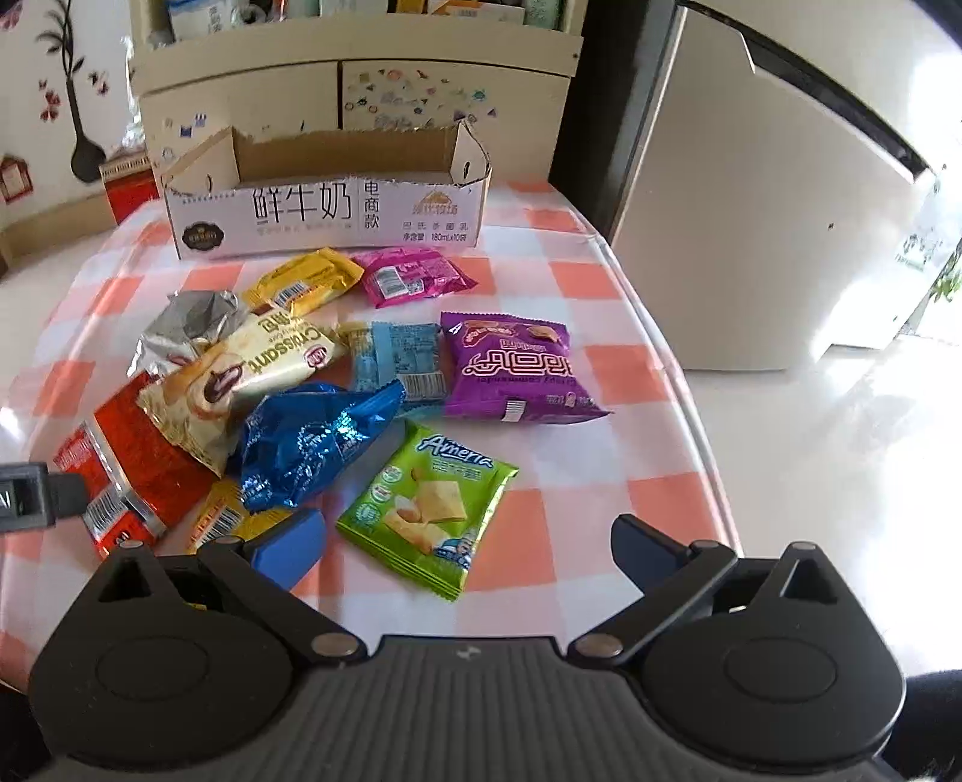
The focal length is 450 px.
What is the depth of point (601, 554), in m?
0.229
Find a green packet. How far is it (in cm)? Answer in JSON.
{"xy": [422, 517], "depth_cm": 22.0}
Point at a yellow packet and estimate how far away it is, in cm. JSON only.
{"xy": [315, 278], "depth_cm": 31.0}
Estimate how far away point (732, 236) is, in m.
0.481
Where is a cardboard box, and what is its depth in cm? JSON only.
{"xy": [238, 193], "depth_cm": 29.6}
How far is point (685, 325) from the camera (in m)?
0.615
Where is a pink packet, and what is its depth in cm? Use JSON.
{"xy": [398, 275], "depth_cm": 31.9}
